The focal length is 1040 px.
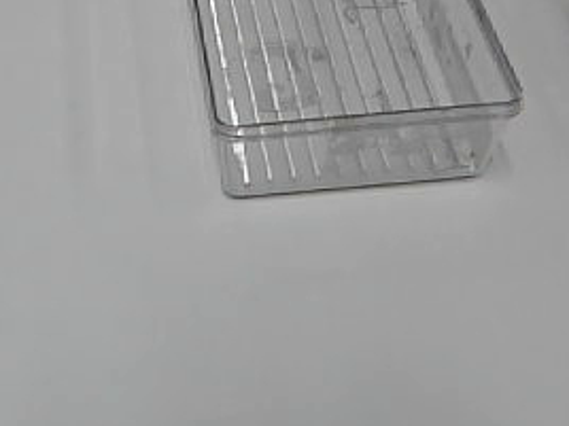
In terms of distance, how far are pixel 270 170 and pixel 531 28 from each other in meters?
0.185

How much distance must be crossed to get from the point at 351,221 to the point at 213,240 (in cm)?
6.3

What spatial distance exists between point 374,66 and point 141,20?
0.417 ft

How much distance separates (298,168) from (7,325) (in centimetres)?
14.7

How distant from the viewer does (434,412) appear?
1.363 feet

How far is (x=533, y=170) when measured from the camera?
0.507 m

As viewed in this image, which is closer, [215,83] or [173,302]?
[173,302]

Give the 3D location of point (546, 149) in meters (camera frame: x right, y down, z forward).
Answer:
(0.122, -0.030, 0.517)

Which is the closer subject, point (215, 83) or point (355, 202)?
point (355, 202)

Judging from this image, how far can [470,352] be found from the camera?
0.436m

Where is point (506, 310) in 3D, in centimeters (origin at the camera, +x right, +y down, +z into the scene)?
(9.1, 4.1, 45.1)

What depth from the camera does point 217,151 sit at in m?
0.475

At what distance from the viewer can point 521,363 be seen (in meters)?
0.434

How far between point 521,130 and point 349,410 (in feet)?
0.602

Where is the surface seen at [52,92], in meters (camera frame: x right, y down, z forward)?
(-0.117, -0.062, 0.522)

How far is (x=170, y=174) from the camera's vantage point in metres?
0.490

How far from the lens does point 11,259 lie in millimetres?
449

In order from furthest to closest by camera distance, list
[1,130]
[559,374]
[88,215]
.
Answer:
[1,130], [88,215], [559,374]

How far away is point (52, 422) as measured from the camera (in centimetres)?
39.8

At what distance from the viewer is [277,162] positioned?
1.543 feet

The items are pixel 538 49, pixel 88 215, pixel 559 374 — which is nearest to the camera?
pixel 559 374

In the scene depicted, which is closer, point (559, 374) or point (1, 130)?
point (559, 374)

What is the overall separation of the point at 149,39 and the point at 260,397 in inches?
8.87
